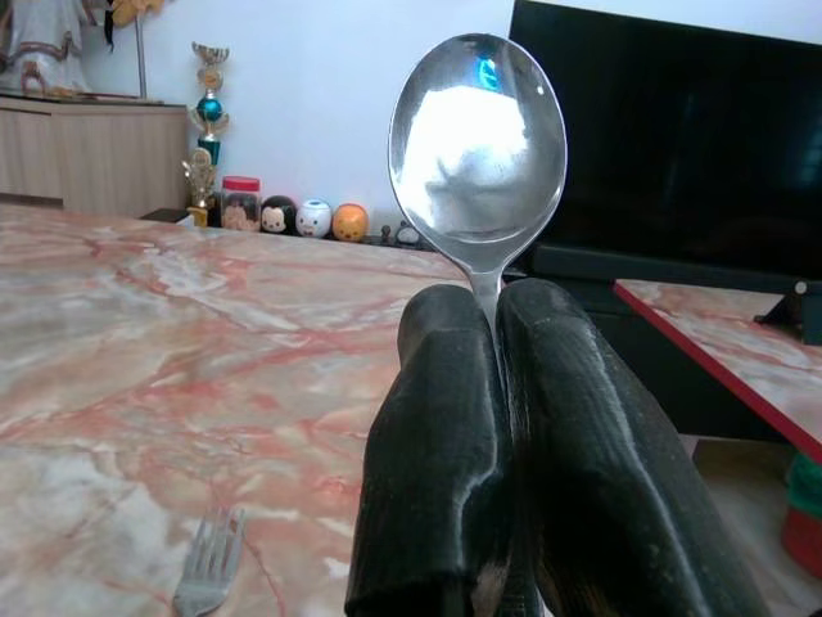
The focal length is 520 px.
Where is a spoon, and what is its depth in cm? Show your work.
Location: (478, 142)
Opposite edges: (391, 120), (554, 211)
Size in the image = √((554 - 391)² + (211 - 120)²) = 187 px
Real size ≈ 4.2 cm
Distance from the camera = focal length · real size / size in the image = 520 · 4.2 / 187 = 11.7 cm
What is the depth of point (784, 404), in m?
0.497
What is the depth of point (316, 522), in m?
0.290
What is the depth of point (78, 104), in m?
0.967
